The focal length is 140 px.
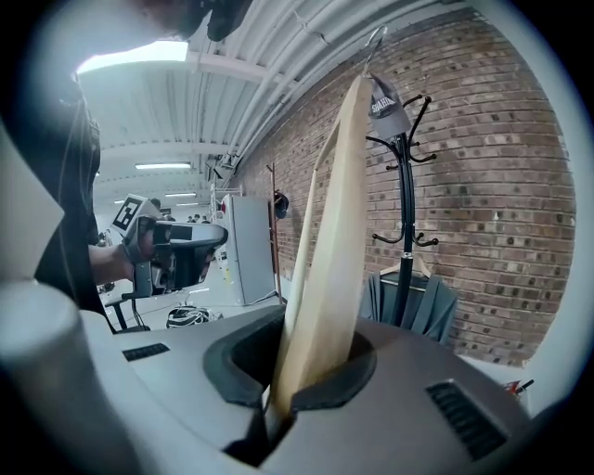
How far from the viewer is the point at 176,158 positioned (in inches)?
100.29

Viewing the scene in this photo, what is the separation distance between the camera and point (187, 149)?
2168 millimetres

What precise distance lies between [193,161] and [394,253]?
402.0cm

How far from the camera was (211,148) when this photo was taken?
2449 mm

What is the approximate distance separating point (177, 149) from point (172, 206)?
2.102 metres

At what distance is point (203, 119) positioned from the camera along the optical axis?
1.654 meters

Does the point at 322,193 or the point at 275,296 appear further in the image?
the point at 275,296

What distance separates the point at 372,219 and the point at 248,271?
1599 mm

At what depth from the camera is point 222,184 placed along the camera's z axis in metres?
3.886

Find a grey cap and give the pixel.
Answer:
[385,107]

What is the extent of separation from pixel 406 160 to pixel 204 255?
697 millimetres

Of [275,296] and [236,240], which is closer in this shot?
[236,240]

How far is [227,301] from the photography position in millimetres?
1868

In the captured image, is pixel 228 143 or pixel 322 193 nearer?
pixel 322 193

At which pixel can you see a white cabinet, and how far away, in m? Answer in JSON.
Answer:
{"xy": [246, 245], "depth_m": 1.780}

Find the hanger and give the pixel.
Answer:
(334,232)

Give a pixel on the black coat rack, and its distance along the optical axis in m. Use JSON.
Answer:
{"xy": [406, 212], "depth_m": 0.461}

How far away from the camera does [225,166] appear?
291.7 centimetres

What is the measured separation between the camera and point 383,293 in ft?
2.101

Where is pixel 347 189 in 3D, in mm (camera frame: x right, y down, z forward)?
(27, -24, 69)

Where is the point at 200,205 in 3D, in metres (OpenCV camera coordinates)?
(-3.090, -0.955, 3.949)

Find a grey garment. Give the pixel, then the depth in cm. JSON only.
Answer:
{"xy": [408, 306], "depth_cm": 51.9}
